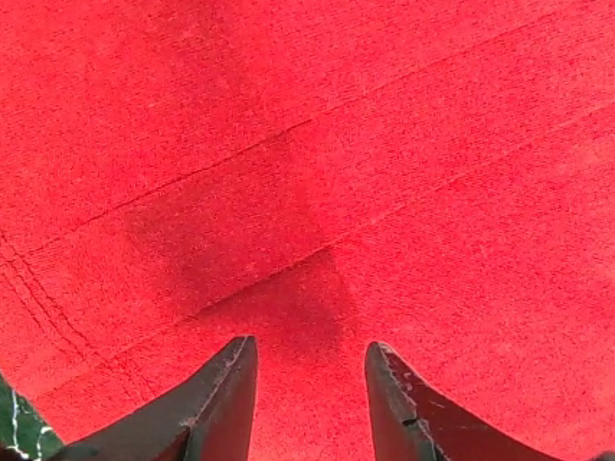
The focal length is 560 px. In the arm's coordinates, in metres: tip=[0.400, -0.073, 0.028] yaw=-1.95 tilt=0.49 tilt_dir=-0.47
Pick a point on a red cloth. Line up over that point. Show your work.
Red cloth: pixel (480, 153)
Going straight down, the gripper lands at: (308, 330)
Offset right in the image ≈ 0.044 m
Offset up in the image ≈ 0.052 m
Image right, in the arm's axes = (cos(yaw), sin(yaw)) = (cos(-1.95), sin(-1.95)) = (-0.370, -0.929)
Image up, in the arm's axes = (-sin(yaw), cos(yaw)) = (0.929, -0.370)
Move = offset right × image right + offset up × image up = 0.044 × (-0.370, -0.929) + 0.052 × (0.929, -0.370) = (0.032, -0.060) m
Target = tip + move = (0.400, -0.073) + (0.032, -0.060) = (0.432, -0.133) m
Distance to move = √(0.032² + (-0.060)²) = 0.068 m
Lined up before moving (within 0.02 m)? 0.068 ≥ 0.02, so no
